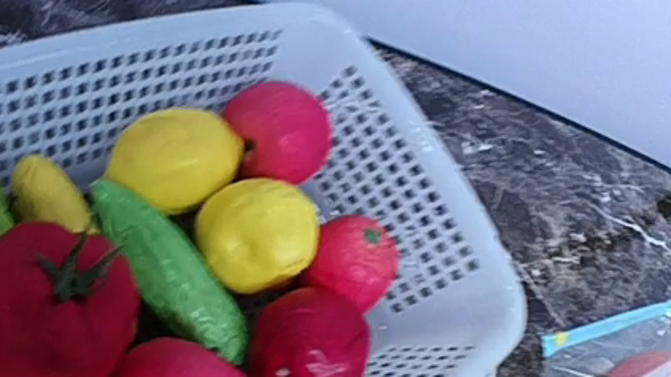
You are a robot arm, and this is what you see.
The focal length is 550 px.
<question>Find the true width of the yellow fruit at (255, 228).</question>
<answer>The breadth of the yellow fruit at (255, 228) is about 71 mm.</answer>
<question>Between the white basket at (58, 96) and the yellow fruit at (255, 228), how far is it?</question>
<answer>The real-world distance between the yellow fruit at (255, 228) and the white basket at (58, 96) is approximately 136 mm.</answer>
<question>From this vantage point, how far off is the yellow fruit at (255, 228)?</question>
<answer>Looking through the camera, the yellow fruit at (255, 228) is about 310 mm away.</answer>
